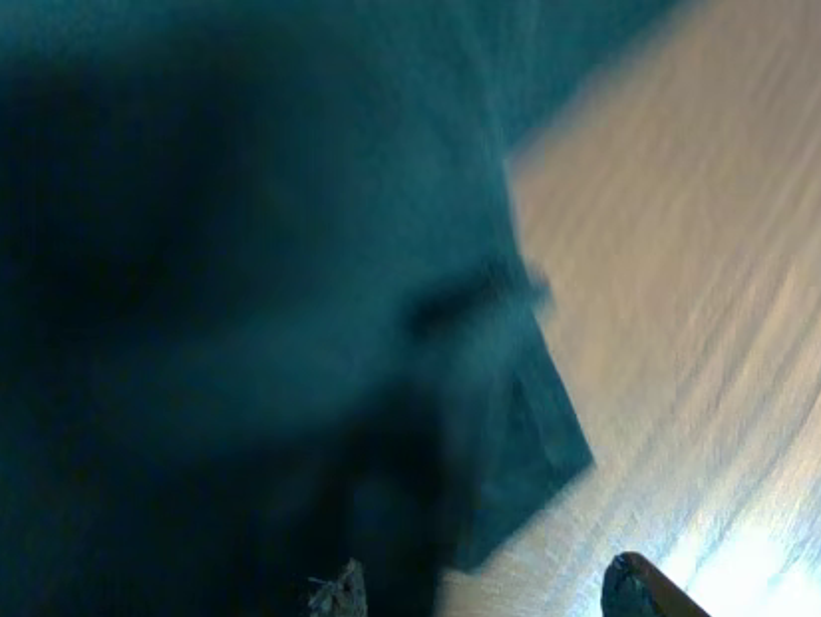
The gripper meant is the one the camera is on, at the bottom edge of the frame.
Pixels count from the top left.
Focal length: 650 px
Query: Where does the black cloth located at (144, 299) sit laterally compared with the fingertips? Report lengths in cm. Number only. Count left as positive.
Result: 7.8
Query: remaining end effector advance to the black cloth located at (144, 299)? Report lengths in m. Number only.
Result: 0.068
